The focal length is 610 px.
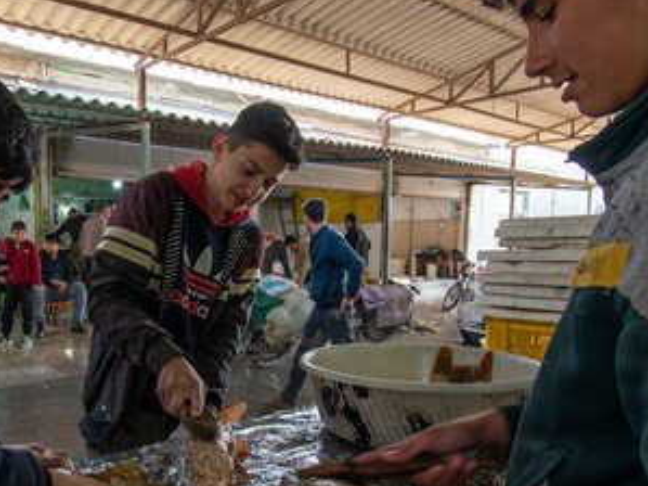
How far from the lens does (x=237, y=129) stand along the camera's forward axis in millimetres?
2411

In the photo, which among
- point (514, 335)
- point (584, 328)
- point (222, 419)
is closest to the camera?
point (584, 328)

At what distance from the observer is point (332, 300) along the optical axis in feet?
22.6

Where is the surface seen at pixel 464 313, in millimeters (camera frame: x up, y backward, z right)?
(-1106, -9659, 2038)

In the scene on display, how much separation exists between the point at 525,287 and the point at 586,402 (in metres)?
3.29

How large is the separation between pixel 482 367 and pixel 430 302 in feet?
44.1

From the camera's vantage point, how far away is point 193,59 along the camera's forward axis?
368 inches

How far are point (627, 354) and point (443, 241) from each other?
2342 centimetres

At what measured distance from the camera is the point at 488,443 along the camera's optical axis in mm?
1517

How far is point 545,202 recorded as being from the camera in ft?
96.4

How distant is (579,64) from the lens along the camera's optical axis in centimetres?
94

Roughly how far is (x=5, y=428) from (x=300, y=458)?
412cm

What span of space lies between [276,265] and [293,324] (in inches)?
87.9

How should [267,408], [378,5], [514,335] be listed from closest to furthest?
[514,335] < [267,408] < [378,5]

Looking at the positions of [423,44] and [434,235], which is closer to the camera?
[423,44]

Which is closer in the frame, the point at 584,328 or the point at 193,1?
the point at 584,328

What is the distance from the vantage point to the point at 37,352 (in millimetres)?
7736

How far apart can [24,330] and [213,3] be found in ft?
17.6

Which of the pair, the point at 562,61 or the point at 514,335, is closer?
the point at 562,61

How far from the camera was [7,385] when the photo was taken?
6.07 m

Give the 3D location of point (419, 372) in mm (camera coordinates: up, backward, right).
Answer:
(-500, -2384, 346)

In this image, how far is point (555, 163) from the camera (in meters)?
24.6

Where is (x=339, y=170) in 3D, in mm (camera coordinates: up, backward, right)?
(1808, -16167, 264)
